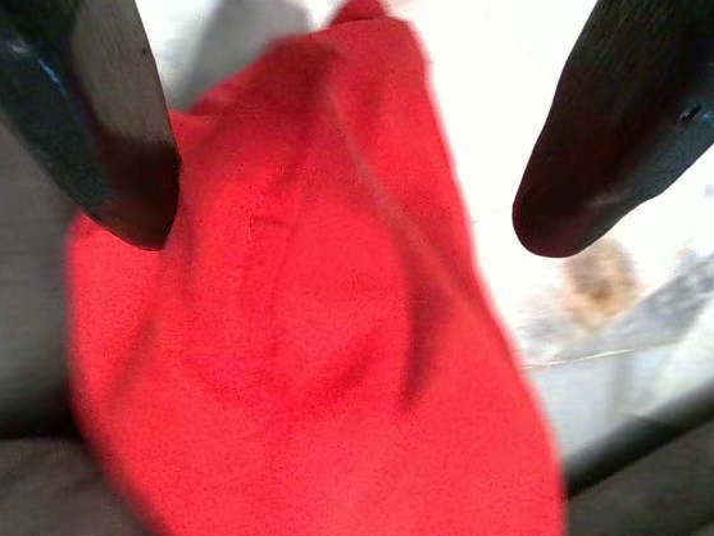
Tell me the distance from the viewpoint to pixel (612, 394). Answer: about 87.1 centimeters
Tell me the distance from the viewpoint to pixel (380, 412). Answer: about 10.5 centimeters
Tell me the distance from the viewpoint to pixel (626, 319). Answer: about 81.8 centimeters
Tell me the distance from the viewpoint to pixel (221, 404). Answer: about 9.9 centimeters
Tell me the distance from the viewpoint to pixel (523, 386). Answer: about 13.5 centimeters
